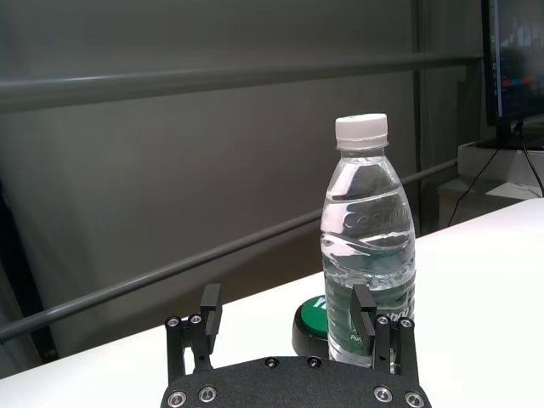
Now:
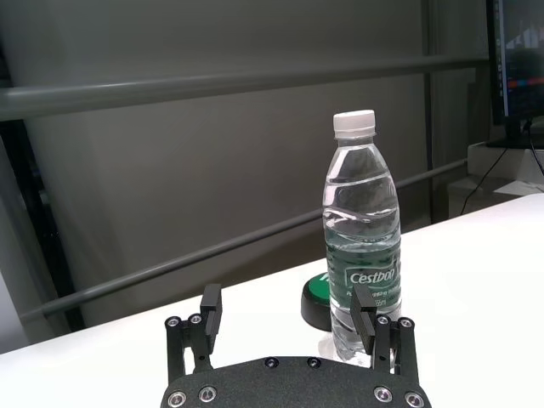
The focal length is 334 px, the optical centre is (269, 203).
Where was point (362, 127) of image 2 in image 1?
[371, 135]
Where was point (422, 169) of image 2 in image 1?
[411, 170]
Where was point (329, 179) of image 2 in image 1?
[331, 196]
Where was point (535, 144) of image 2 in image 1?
[527, 145]
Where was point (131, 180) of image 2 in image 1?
[104, 185]
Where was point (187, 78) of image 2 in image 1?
[164, 74]
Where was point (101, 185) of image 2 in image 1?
[71, 191]
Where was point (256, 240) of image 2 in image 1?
[241, 249]
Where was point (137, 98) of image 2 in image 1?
[107, 95]
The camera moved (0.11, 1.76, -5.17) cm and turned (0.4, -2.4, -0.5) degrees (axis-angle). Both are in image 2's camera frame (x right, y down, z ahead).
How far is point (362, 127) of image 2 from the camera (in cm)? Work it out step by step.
In image 1: (371, 135)
Lens distortion: small
Without the rotation = (371, 135) rotated by (-0.4, 2.4, 0.5) degrees = (387, 137)
Parallax in x = 387 - 362 = 25 px
Pixels from centre = 387 - 269 = 118 px
Depth = (focal length · move right - pixels from centre · move ahead) / parallax = (334 · 0.11 - 118 · (-5.17)) / 25 = (36.74 - (-610.06)) / 25 = 646.8 / 25 = 25.9 cm
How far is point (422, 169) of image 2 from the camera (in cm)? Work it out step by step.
In image 1: (411, 170)
Lens distortion: small
Without the rotation = (411, 170) rotated by (-0.4, 2.4, 0.5) degrees = (428, 173)
Parallax in x = 428 - 422 = 6 px, too small to triangulate
Depth by eye ≈ 130.8 cm
